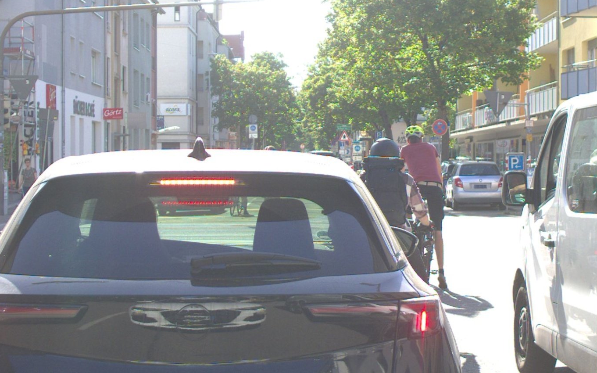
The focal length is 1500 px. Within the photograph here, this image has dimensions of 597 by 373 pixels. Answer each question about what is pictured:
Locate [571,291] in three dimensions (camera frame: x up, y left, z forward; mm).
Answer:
(-627, -1640, 9021)

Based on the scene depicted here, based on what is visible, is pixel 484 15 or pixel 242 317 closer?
pixel 242 317

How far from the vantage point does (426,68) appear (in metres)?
62.4

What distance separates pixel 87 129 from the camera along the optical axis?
5513cm

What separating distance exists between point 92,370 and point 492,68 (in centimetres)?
5685

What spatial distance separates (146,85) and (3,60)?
28374 millimetres

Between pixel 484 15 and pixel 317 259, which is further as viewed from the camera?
pixel 484 15

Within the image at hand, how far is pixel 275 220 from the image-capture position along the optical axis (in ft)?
16.0

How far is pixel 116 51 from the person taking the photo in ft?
206

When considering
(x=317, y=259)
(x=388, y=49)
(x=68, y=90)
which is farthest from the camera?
(x=388, y=49)

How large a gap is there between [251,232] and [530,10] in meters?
53.9

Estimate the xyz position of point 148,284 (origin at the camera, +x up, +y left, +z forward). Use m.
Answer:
(-0.30, 0.46, 4.62)

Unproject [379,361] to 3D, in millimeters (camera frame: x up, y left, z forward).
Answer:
(-537, -249, 4637)

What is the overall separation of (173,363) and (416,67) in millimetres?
57291

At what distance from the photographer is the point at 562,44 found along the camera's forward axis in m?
63.4

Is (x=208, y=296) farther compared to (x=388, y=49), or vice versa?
(x=388, y=49)

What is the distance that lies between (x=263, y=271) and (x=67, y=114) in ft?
138

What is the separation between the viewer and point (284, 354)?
14.7 feet

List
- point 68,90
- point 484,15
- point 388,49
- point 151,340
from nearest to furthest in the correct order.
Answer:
point 151,340
point 68,90
point 484,15
point 388,49

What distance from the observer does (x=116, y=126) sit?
62576 mm

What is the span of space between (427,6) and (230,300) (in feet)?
164

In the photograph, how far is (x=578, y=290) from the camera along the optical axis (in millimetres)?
8836

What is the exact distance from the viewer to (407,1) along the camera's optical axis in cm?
5440
